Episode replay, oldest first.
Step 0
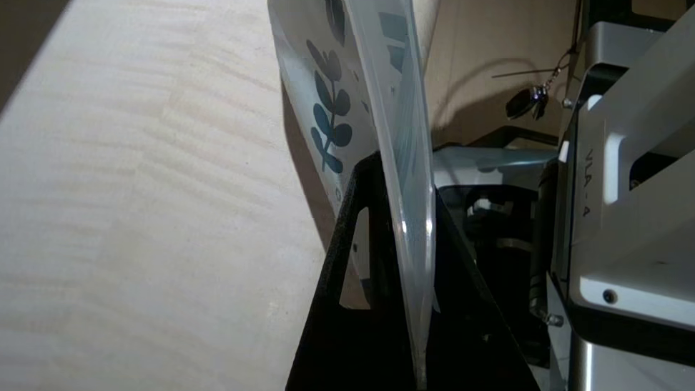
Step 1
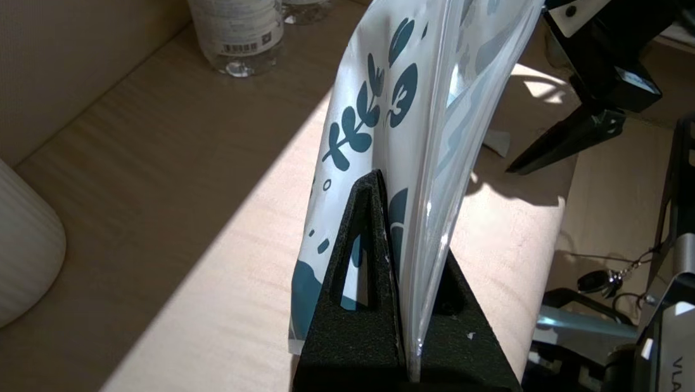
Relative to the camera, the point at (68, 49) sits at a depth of 281 millimeters.
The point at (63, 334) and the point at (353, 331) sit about 226 millimeters from each other.
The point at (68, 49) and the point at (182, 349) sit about 217 millimeters from each other.
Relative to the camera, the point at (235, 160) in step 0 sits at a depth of 241 millimeters.
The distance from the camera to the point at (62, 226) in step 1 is 263 millimeters.
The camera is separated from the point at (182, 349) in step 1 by 229 millimeters.
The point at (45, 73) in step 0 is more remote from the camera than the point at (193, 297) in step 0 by 34 millimeters.
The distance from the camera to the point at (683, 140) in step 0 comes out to 365 millimeters.
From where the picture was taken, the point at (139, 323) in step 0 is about 211 millimeters away.
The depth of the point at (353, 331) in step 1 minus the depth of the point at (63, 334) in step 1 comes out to -152 millimeters.
